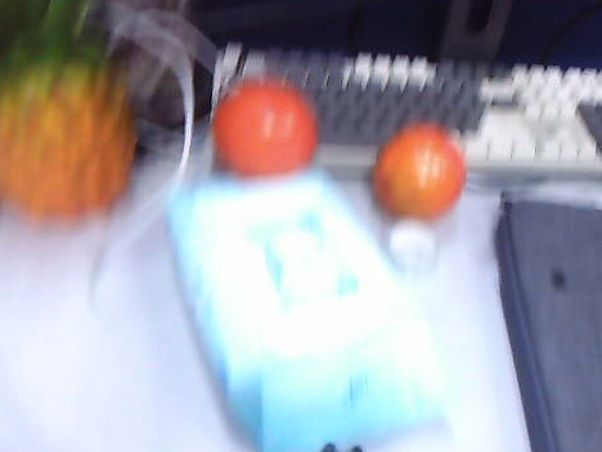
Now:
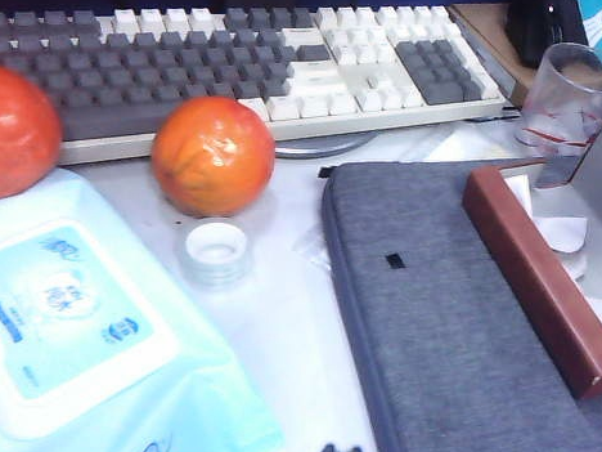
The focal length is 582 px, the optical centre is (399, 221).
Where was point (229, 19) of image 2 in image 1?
[440, 69]
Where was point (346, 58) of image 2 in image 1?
[532, 110]
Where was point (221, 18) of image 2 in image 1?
[435, 67]
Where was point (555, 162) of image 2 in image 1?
out of view
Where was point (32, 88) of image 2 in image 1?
[305, 106]
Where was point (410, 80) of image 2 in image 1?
[587, 135]
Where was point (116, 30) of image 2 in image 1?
[356, 69]
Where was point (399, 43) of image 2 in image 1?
[580, 102]
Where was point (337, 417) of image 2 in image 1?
[496, 399]
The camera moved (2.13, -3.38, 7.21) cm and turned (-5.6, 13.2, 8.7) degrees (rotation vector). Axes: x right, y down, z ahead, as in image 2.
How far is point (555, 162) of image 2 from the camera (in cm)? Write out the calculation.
Same point in image 1: out of view, so can't triangulate
Depth by eye ~ 46.8 cm
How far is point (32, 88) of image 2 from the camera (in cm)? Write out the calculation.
Same point in image 1: (305, 106)
Lens distortion: small
With the camera's turn undone = (305, 106) rotated by (5.6, -13.2, -8.7) degrees = (132, 63)
Disparity in x = 132 - 32 = 100 px
Pixels from centre = 132 - 399 = -267 px
Depth = (focal length * move right - pixels from centre * move ahead) / disparity = (582 * 2.13 - (-267) * 7.21) / 100 = (1239.66 - (-1925.07)) / 100 = 3164.73 / 100 = 31.6 cm
